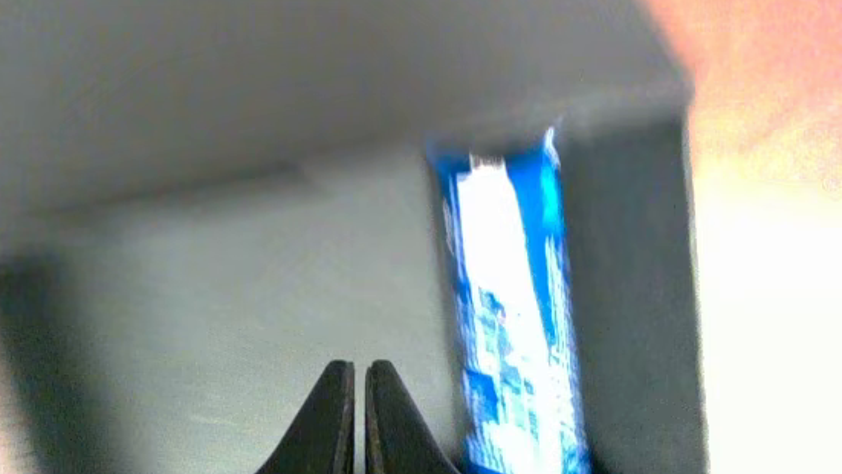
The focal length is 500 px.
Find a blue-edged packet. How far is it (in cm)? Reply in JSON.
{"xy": [500, 191], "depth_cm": 19.5}
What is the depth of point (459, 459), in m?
0.226
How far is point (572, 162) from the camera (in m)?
0.206
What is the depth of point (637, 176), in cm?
17.9
